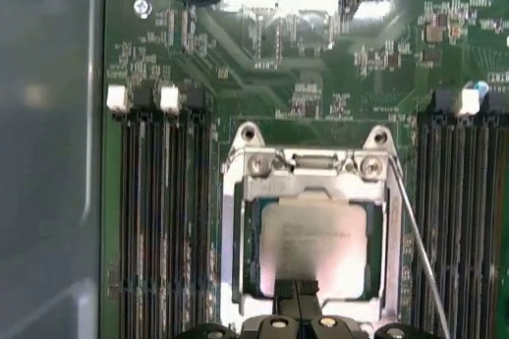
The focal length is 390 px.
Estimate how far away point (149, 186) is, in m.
0.165
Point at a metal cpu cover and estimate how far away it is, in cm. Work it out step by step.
Pixel: (307, 214)
Opposite edges: (223, 226), (400, 226)
Size in the image = 400 - 223 = 177 px
Actual size ≈ 7.4 cm
Depth = focal length · actual size / size in the image = 390 · 7.4 / 177 = 16.3 cm
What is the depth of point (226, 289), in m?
0.165
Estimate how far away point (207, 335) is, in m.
0.103
